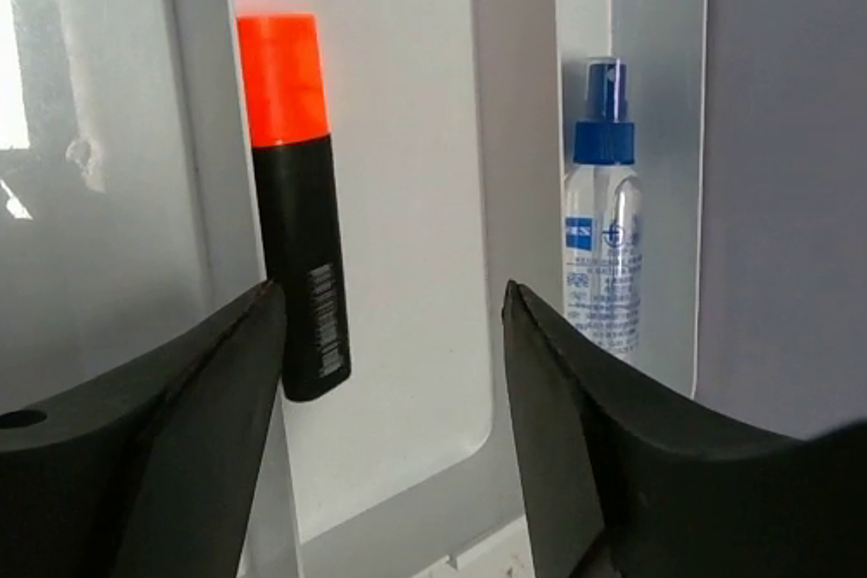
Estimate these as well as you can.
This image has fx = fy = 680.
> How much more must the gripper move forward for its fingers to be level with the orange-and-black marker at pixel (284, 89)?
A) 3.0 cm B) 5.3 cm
B
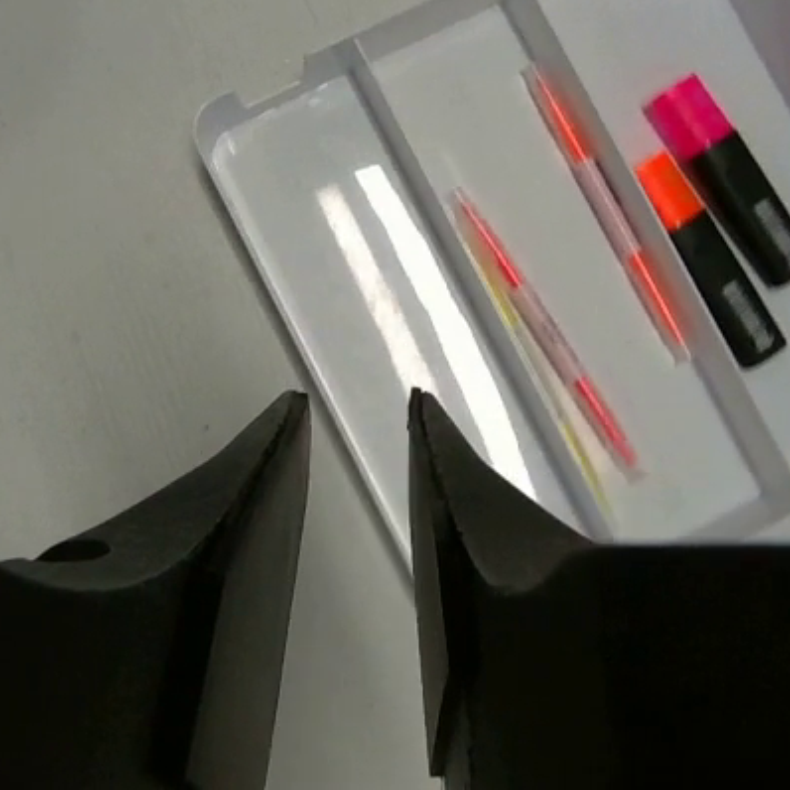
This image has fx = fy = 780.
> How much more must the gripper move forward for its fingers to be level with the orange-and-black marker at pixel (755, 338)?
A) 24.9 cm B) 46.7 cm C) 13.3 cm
C
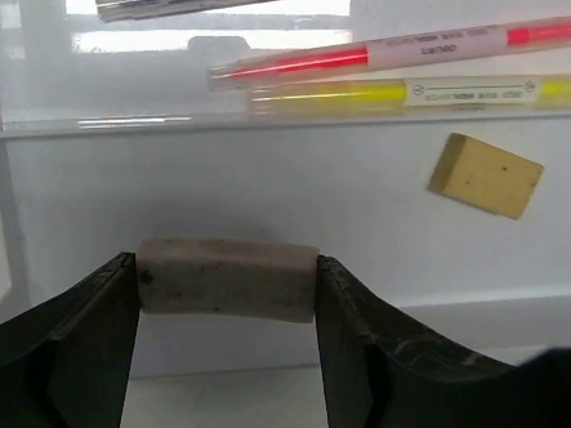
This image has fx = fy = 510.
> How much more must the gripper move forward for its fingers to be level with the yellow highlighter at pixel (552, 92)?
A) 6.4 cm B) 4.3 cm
A
